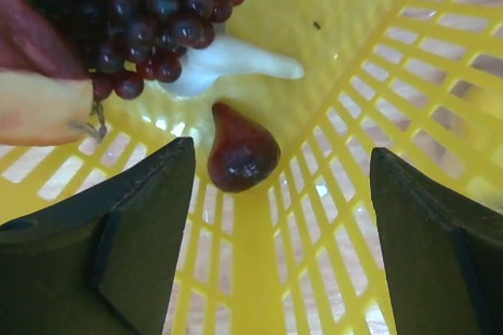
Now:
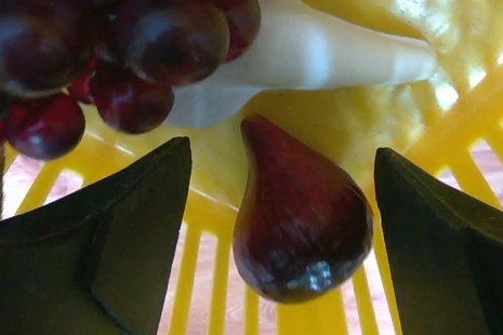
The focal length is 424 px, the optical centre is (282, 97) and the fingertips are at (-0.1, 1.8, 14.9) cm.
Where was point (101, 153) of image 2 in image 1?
[139, 128]
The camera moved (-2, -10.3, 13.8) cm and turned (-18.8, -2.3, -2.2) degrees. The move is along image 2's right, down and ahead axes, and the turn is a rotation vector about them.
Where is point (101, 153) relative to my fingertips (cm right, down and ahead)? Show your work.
Same point in image 1: (139, 128)
Lens distortion: small
Corrected for the turn = (139, 128) rotated by (18.8, 2.3, 2.2) degrees = (155, -18)
Shift in y = -18 - 153 = -171 px
Pixels from centre = -18 - 97 = -115 px
Depth = (focal length * move down - pixels from centre * move ahead) / shift = (424 * (-10.3) - (-115) * 13.8) / (-171) = (-4367.2 - (-1587)) / (-171) = -2780.2 / (-171) = 16.3 cm
Right of the camera = (x - centre x) * depth / focal length = (101 - 282) * 16.3 / 424 = -7.0 cm
Down from the camera = (y - centre y) * depth / focal length = (153 - 97) * 16.3 / 424 = 2.2 cm
Offset = (right, down, depth) - fingertips = (-7.0, 2.2, 16.3) - (-0.1, 1.8, 14.9) = (-6.9, 0.4, 1.4) cm
If I closed now, would that point be between the fingertips? no
